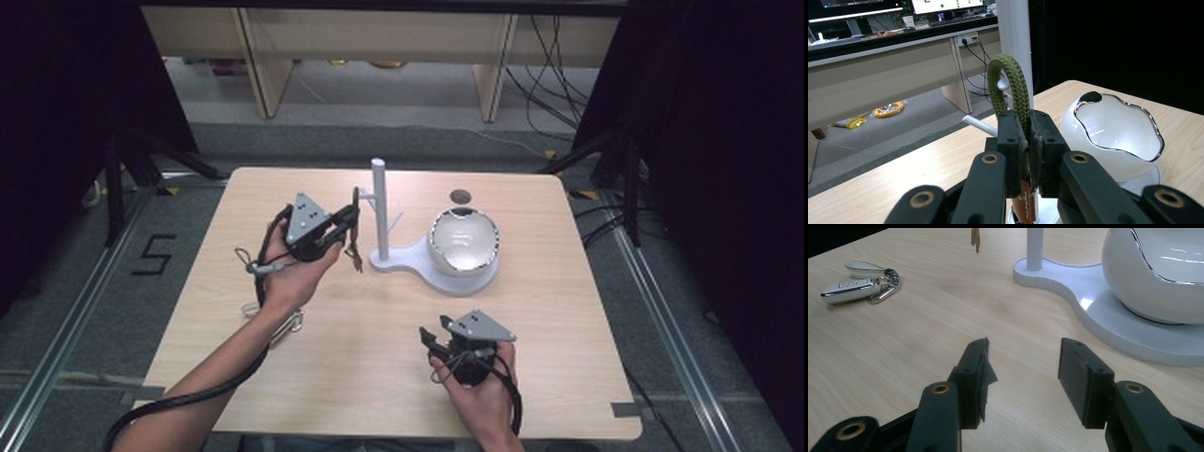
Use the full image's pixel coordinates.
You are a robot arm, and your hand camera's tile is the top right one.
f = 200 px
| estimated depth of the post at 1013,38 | 13.1 centimeters |
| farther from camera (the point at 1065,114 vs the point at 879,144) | the point at 879,144 |
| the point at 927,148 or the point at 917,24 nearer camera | the point at 927,148 |
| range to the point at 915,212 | 5.1 centimeters |
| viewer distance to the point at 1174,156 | 33.4 centimeters |
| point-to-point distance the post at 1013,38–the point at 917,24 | 180.8 centimeters |
